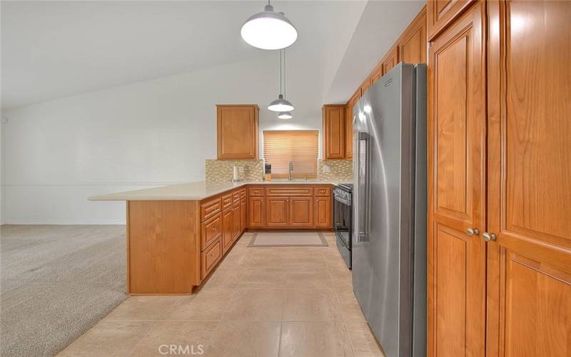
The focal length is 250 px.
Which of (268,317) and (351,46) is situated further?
(351,46)

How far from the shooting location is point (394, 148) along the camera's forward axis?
140 centimetres

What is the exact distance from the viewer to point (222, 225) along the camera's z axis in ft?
10.3

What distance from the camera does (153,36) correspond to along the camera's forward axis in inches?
145

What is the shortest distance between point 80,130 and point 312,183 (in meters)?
4.99

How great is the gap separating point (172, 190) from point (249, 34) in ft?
5.79

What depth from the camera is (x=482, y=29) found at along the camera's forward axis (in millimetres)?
944

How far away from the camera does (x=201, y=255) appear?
2396 mm

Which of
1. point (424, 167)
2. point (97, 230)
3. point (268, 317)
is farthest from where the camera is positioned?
point (97, 230)

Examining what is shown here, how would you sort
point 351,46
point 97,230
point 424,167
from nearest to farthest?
point 424,167 → point 351,46 → point 97,230

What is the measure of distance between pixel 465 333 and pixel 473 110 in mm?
932

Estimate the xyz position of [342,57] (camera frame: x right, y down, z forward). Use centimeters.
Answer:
(66, -139, 284)

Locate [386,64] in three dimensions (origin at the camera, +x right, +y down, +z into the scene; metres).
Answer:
(1.10, -1.24, 2.71)

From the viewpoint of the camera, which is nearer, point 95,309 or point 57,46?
point 95,309

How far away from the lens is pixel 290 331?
179 centimetres

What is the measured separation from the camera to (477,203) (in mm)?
989

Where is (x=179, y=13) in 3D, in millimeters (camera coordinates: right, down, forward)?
(-1406, -2183, 3289)

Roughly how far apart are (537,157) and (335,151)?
166 inches

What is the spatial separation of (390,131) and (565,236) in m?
0.88

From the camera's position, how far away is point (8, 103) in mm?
4969

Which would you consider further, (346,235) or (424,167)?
(346,235)

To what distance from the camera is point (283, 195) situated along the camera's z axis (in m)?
4.65

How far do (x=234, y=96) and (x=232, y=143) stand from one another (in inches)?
42.4
